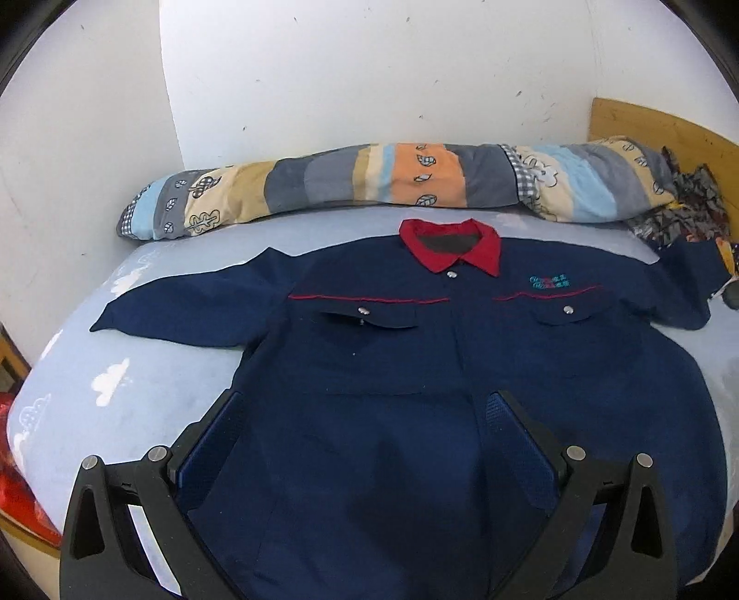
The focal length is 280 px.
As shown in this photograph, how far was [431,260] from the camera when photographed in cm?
42.5

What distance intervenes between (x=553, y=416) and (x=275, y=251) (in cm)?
48.1

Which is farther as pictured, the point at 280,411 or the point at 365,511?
the point at 280,411

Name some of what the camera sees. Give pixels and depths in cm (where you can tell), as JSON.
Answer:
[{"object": "red collar", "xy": [450, 249], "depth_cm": 45.0}, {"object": "wooden headboard", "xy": [660, 129]}, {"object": "navy work shirt", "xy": [393, 350], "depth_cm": 30.2}, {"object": "rolled patchwork quilt", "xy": [369, 184], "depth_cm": 60.1}, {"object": "light blue bed sheet", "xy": [115, 383]}]

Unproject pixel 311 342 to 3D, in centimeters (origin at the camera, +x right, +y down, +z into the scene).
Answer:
(-6.4, 3.7, 32.0)

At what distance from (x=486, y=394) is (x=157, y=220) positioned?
93.0cm

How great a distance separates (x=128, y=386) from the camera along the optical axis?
11.36 inches

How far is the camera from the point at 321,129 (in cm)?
97.1

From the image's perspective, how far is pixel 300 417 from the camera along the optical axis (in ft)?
0.820

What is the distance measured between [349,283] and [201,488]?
0.352 meters

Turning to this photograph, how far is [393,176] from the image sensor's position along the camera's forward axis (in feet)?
1.930

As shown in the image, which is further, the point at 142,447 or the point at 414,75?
the point at 414,75

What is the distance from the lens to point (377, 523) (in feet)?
0.555

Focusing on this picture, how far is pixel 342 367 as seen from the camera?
29.2cm

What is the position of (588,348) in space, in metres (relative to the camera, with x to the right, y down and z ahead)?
(0.264, 0.046, 0.264)

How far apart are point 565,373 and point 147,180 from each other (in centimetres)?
136.5

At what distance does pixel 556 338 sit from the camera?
28.6 centimetres

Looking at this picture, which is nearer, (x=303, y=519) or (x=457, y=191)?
(x=303, y=519)
